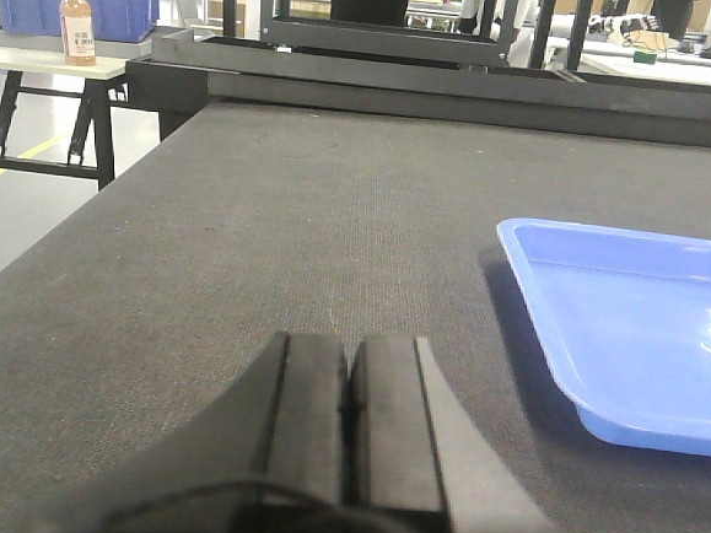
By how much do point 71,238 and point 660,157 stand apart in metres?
0.782

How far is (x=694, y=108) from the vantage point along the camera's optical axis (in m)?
0.941

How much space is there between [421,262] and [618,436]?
23.1 cm

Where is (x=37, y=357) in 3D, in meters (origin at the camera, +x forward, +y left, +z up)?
(0.338, 0.177, -0.051)

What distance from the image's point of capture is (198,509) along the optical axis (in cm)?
6.3

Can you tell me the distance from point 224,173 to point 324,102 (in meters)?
0.332

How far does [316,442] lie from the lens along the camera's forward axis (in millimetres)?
80

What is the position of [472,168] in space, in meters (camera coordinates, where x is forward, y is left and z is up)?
(0.768, -0.146, 0.123)

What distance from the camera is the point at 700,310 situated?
46.5cm

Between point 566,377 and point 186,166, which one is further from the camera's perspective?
point 186,166

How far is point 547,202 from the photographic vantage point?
676 mm

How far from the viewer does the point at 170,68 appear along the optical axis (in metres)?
0.953

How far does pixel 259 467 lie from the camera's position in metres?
0.073

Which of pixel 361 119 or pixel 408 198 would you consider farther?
pixel 361 119

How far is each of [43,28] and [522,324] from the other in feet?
3.903

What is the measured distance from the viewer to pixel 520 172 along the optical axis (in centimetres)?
77.2

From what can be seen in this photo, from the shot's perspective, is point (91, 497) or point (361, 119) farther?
point (361, 119)

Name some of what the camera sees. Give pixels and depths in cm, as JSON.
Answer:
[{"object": "bottle", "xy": [77, 23], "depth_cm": 92.6}]
